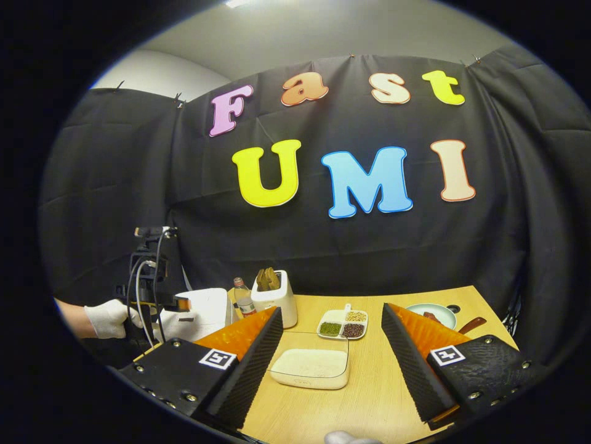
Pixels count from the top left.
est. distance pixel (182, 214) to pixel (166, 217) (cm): 13.4
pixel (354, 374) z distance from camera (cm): 33.6
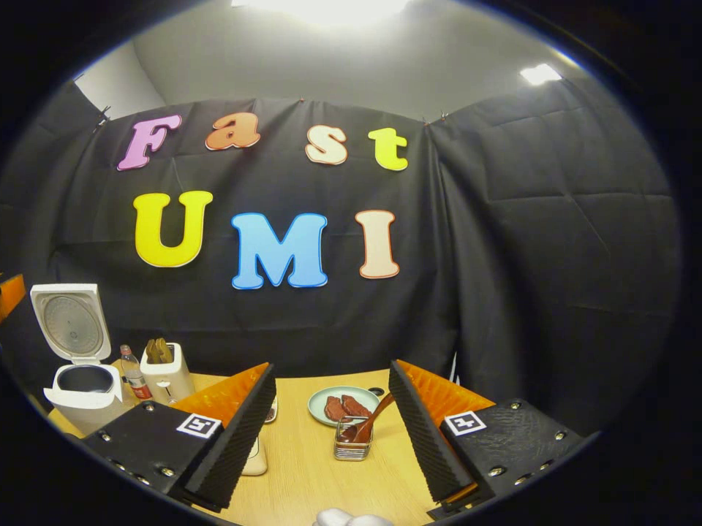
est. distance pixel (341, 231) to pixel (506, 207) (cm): 66.1
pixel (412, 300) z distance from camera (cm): 95.4
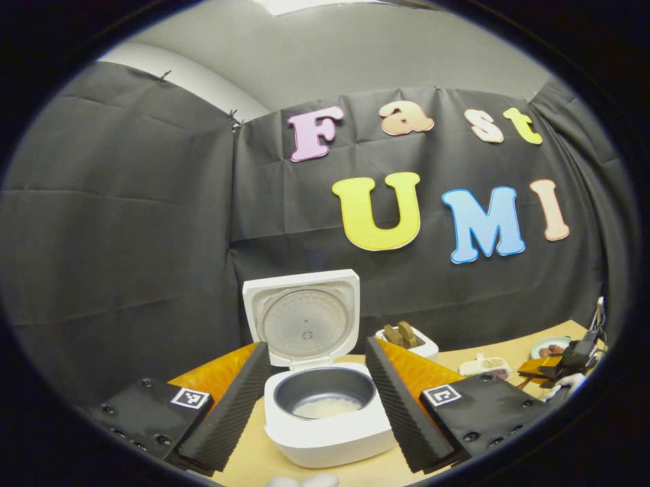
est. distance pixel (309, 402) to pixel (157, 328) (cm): 62.5
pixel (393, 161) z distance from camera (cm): 84.7
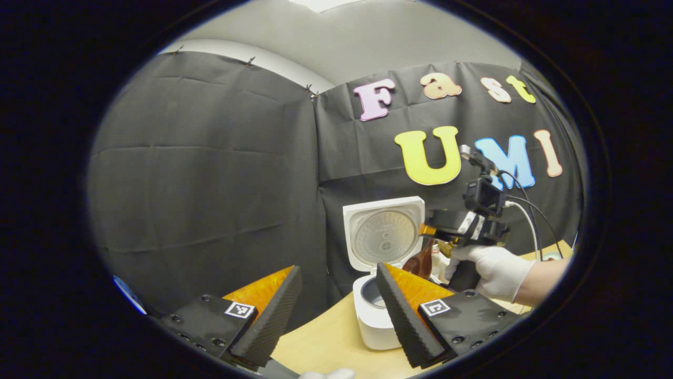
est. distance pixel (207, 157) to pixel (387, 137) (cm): 96.4
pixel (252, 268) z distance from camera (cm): 68.9
